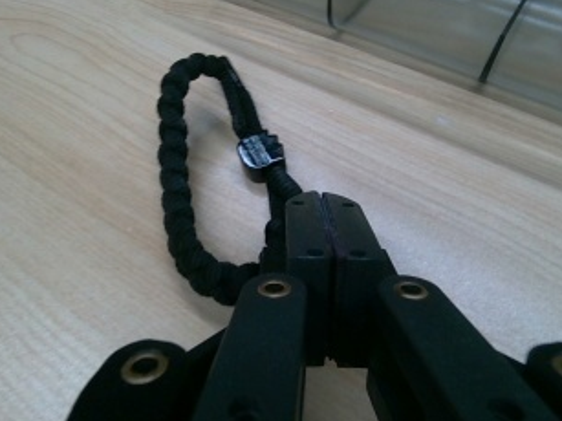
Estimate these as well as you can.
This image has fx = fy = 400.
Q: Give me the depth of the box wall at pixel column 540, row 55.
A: Approx. 5.8 inches.
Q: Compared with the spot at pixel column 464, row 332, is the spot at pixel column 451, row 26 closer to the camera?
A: No.
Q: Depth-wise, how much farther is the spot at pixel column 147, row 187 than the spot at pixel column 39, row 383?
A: Approx. 1.1 inches.
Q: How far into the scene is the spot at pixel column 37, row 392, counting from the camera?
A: Approx. 4.0 inches.
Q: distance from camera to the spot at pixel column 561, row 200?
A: Approx. 4.6 inches.
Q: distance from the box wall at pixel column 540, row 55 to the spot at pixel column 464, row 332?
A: Approx. 5.3 inches.
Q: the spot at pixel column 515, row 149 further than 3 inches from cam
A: Yes.
